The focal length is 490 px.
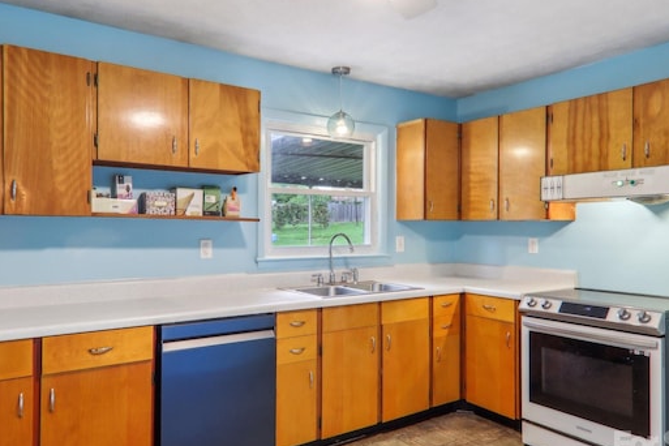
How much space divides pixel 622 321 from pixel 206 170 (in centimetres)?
238

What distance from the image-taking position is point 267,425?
2610 millimetres

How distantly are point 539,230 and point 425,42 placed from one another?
1702 mm

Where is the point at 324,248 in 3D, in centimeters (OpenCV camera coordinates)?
(-8, 19, 369)

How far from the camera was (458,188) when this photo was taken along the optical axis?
398 centimetres

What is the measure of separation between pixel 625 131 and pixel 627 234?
2.33 feet

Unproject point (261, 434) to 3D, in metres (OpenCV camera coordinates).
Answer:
(-0.39, 1.12, 2.59)

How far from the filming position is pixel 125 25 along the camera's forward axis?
9.05 feet

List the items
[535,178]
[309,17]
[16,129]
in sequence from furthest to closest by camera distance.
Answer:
[535,178], [309,17], [16,129]

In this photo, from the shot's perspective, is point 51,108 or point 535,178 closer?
point 51,108

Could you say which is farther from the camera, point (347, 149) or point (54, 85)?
point (347, 149)

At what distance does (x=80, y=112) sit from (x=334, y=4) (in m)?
1.38

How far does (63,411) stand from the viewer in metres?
2.09

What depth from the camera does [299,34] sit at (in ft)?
9.52

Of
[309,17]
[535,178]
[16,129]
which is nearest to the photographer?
[16,129]

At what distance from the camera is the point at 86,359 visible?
2136mm

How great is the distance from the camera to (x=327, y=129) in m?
3.54

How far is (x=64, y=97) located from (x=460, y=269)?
3292 millimetres

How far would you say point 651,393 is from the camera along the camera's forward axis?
2.41 meters

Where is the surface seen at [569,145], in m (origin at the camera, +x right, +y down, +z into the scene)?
(1.52, -0.50, 3.20)

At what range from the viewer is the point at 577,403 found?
8.92 feet

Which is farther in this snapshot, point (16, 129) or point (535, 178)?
point (535, 178)

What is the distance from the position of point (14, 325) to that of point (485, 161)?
315 cm
